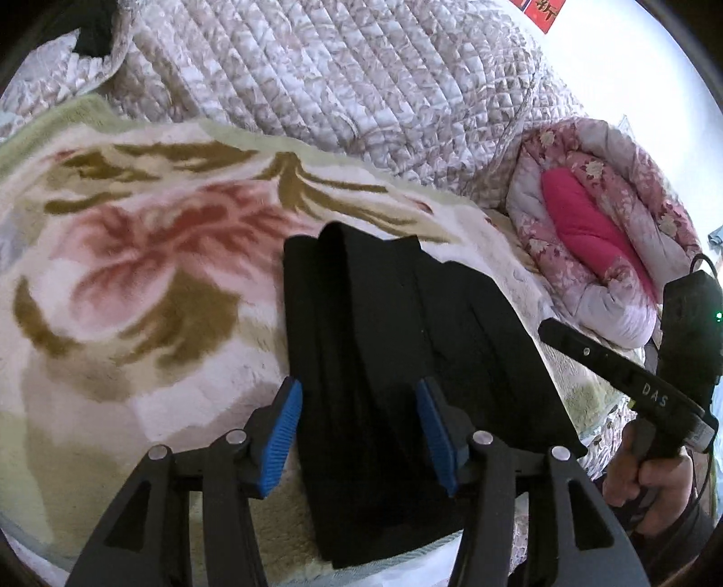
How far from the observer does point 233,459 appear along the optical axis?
0.06m

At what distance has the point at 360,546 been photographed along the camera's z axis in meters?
0.08

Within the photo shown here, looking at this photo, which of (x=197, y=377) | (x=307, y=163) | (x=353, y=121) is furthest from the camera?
(x=353, y=121)

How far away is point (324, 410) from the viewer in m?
0.12

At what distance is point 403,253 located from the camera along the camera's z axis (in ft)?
0.73

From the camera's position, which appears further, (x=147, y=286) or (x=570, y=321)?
(x=570, y=321)

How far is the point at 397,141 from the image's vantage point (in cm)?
42.1

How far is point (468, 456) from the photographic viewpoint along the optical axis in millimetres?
69

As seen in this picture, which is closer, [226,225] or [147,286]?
[147,286]

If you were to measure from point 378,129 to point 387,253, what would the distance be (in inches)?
13.65

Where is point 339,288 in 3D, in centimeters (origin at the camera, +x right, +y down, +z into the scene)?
(-1.0, -1.3, 16.2)

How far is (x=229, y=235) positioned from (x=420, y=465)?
0.611 feet

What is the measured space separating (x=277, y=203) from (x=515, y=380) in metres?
0.25

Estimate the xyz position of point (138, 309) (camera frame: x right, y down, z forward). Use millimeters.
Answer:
(-124, 0, 122)

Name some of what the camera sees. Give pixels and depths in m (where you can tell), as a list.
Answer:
- rolled pink floral duvet [601,235]
- flowered fleece blanket [135,280]: 0.134 m
- quilted beige cover [361,81]: 0.344 m
- black pants [398,342]: 0.139 m

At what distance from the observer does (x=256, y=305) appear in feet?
0.51

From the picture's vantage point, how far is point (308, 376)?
13.0cm
